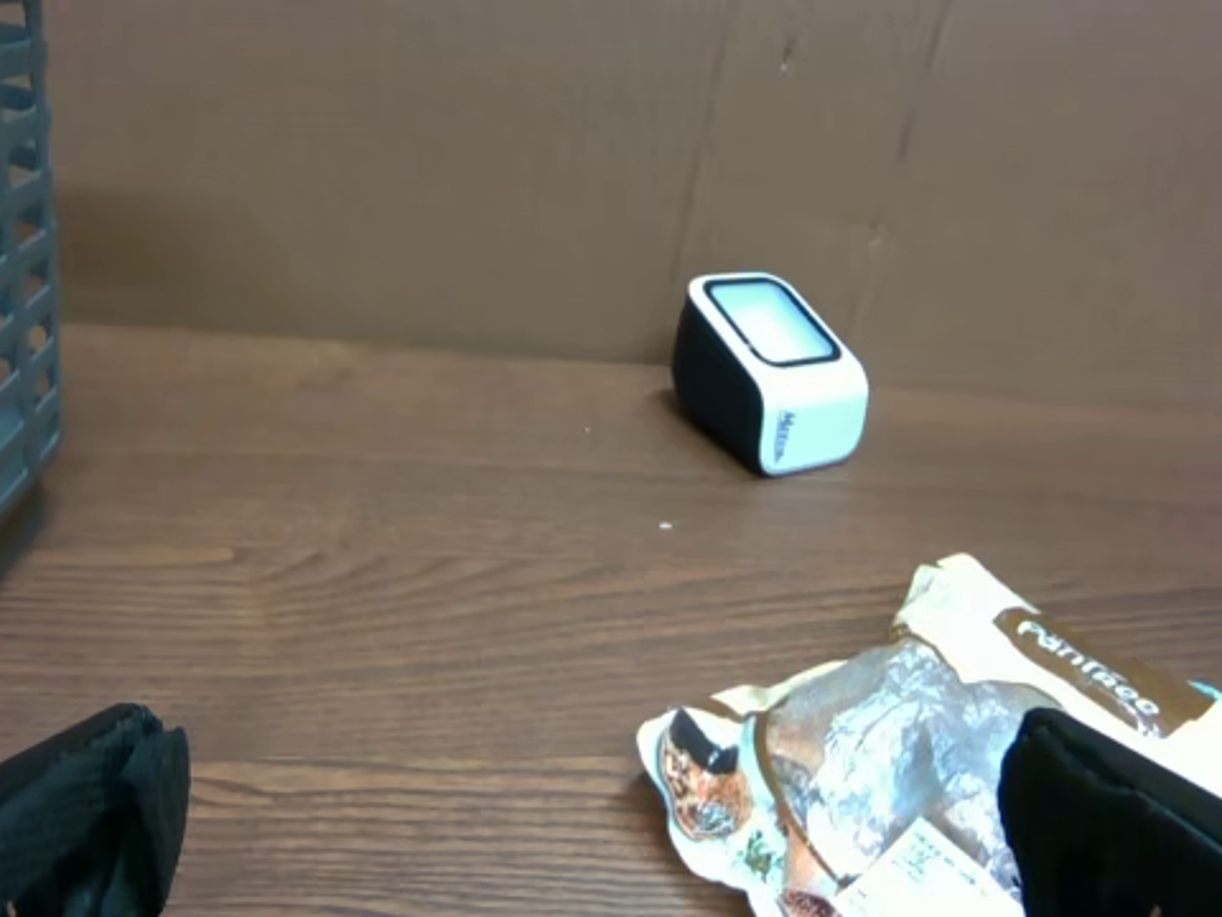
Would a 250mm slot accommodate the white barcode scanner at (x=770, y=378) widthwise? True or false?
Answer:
true
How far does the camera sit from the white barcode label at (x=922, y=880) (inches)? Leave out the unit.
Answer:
9.8
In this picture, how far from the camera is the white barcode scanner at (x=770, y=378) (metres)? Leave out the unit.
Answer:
0.492
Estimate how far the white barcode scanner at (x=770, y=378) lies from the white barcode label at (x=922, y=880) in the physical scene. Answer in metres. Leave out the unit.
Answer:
0.301
